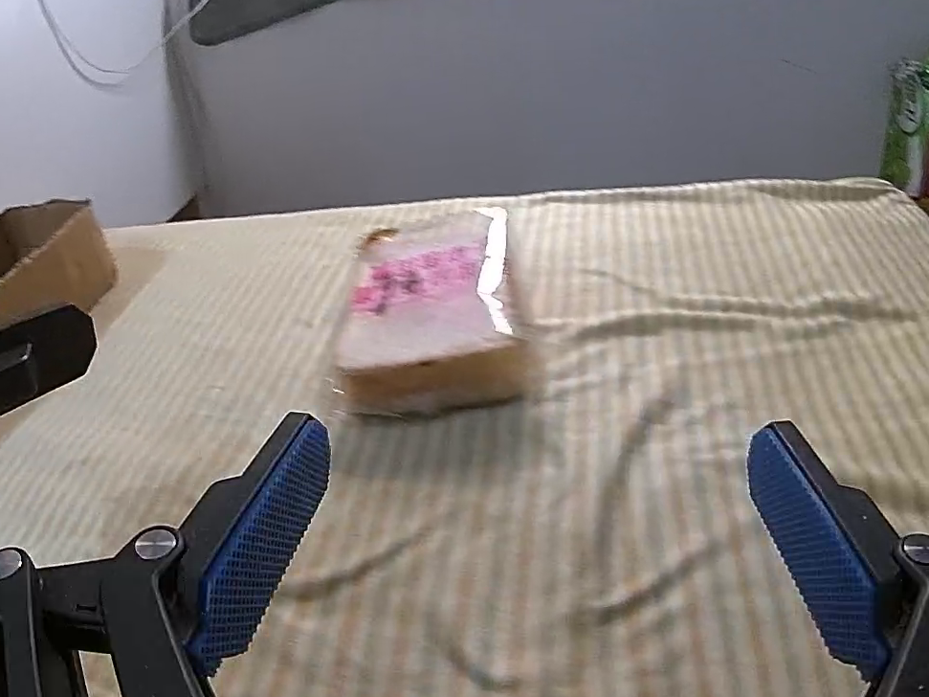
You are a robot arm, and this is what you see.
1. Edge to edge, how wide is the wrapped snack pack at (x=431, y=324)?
The true width of the wrapped snack pack at (x=431, y=324) is 0.077m.
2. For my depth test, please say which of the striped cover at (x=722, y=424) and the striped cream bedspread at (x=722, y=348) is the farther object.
Comparing the striped cream bedspread at (x=722, y=348) and the striped cover at (x=722, y=424), the more distant object is the striped cream bedspread.
